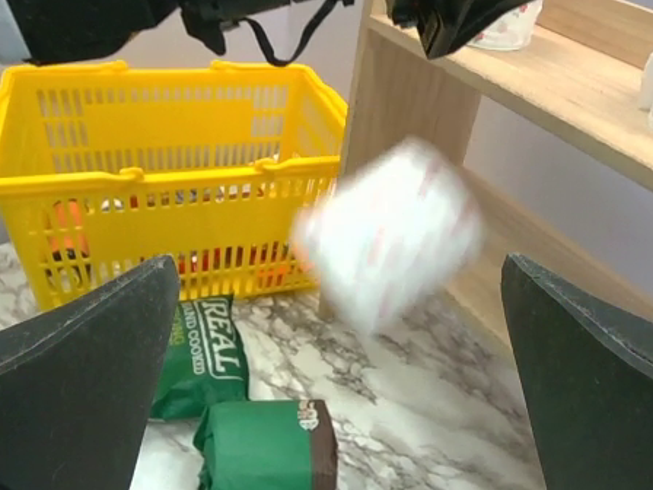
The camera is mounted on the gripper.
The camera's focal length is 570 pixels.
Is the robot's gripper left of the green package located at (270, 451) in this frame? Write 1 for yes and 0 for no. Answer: 0
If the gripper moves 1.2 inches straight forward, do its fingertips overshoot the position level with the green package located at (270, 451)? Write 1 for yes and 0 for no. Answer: 0
